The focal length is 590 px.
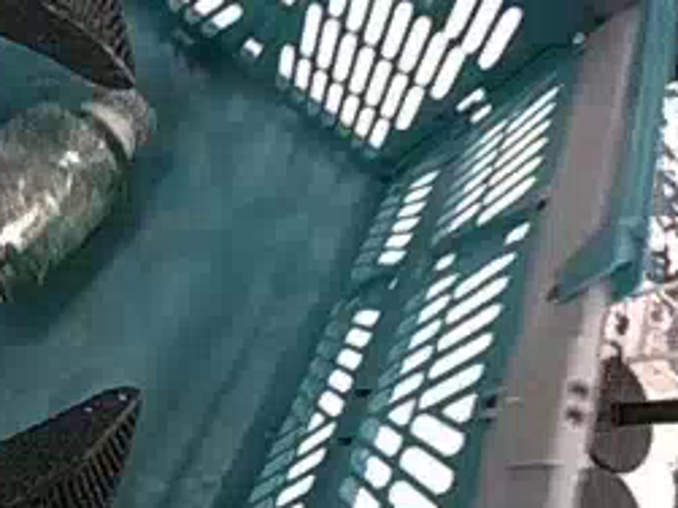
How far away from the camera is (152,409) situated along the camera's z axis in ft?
1.136

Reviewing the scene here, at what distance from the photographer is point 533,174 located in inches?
10.58

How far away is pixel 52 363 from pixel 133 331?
0.045 meters

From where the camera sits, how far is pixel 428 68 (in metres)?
0.483

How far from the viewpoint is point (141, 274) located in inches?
14.34

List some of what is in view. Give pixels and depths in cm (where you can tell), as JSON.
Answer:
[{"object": "bottle", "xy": [33, 204]}, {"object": "crate", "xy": [228, 239], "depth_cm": 39.7}]

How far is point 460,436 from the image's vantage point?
209 millimetres

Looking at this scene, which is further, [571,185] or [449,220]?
[449,220]

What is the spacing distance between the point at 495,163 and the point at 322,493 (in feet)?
0.617

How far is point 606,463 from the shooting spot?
1.699 metres

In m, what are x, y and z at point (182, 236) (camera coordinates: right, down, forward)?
(-0.100, -0.012, 0.382)

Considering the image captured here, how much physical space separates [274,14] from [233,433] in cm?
26.5

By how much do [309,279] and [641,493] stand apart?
5.829ft

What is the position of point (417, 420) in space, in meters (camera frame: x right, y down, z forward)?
(0.032, 0.067, 0.239)

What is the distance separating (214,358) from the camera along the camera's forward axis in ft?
1.222

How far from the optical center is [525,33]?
316 mm

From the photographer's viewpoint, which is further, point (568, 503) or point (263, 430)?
point (263, 430)
